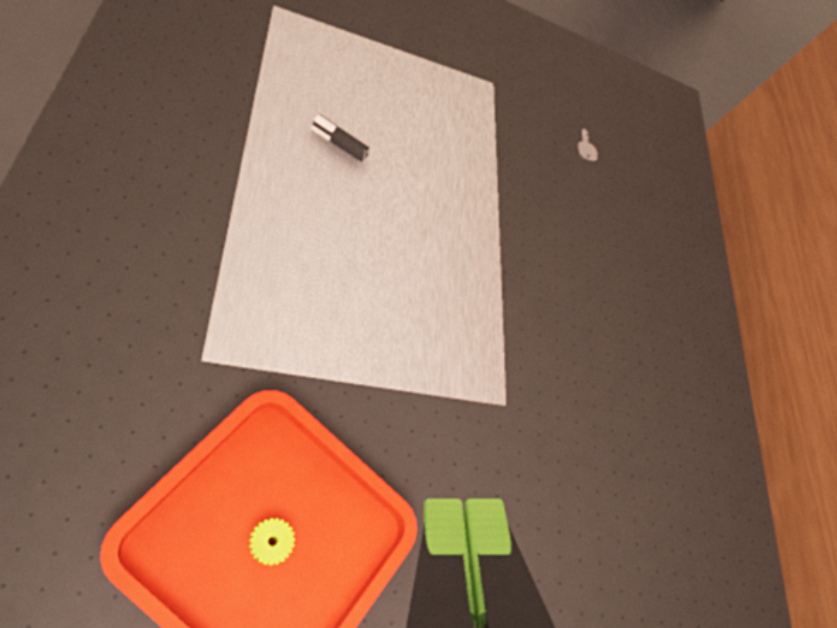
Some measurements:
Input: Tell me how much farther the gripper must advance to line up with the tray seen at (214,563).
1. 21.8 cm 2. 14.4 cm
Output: 2
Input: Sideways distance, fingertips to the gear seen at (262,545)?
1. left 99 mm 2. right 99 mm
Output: 1
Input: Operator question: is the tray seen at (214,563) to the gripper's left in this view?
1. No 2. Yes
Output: 2
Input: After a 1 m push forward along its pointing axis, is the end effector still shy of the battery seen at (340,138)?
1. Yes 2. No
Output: 2
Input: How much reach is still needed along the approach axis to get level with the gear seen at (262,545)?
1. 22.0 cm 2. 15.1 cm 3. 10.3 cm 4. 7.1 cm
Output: 2
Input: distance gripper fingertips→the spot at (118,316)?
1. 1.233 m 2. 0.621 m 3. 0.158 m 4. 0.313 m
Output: 4
